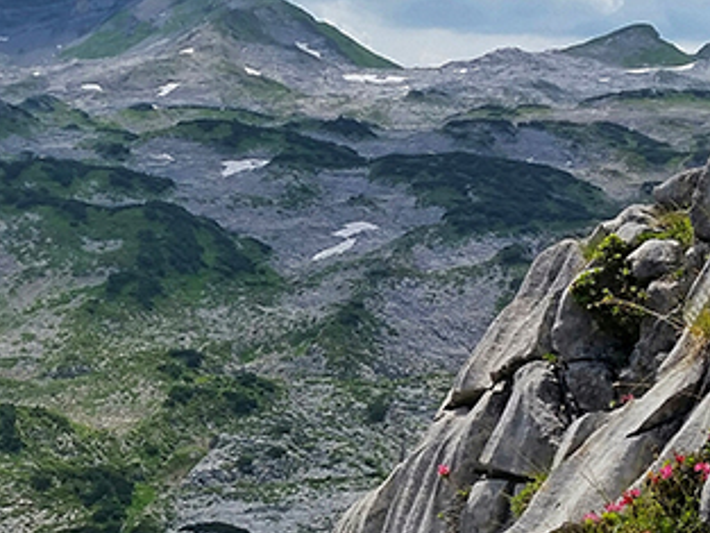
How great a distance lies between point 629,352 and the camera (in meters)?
20.3

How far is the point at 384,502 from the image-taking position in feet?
73.2

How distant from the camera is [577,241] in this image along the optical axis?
23.9 metres

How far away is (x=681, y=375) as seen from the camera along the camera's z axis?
1712 cm

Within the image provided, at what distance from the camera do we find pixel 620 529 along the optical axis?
1413 centimetres

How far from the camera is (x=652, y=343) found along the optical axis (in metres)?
19.8

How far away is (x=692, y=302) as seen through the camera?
63.4 feet
